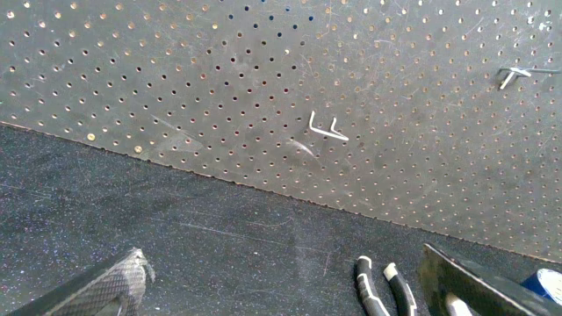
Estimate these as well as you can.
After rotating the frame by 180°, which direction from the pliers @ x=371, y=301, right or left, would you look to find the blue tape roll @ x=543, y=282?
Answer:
left
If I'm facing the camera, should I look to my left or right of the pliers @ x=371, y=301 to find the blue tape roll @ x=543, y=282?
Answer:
left
